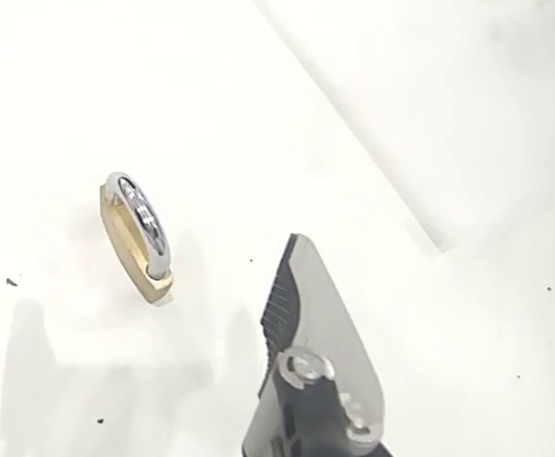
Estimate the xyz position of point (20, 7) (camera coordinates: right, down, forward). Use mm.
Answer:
(-120, -109, 220)

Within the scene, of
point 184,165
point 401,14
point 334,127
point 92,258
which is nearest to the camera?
point 92,258

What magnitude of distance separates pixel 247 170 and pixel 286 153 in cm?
2.0

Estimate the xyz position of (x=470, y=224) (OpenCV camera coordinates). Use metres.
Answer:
(0.083, -0.001, 0.257)

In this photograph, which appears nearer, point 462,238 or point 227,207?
point 227,207

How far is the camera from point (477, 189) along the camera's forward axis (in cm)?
26.3

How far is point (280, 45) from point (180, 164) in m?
0.079

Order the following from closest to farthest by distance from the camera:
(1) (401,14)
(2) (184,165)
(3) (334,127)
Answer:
(2) (184,165), (3) (334,127), (1) (401,14)

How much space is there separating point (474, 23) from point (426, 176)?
0.090 meters

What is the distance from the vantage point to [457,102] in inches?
10.73

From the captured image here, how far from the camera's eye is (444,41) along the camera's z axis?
0.918 ft

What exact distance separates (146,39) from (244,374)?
16.0 cm

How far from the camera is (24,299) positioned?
0.188m

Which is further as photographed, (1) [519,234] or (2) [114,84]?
(1) [519,234]

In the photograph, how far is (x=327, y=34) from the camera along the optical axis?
264 mm

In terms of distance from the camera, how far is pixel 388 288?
0.238 metres

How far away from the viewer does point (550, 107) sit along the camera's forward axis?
28.6 cm

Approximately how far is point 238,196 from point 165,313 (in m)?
0.061

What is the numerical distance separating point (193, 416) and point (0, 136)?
147mm

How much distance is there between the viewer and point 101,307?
7.76 inches

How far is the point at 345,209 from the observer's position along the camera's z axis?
0.241 m

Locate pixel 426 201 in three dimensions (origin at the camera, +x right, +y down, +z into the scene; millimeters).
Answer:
(64, -12, 254)

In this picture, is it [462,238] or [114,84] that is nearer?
[114,84]
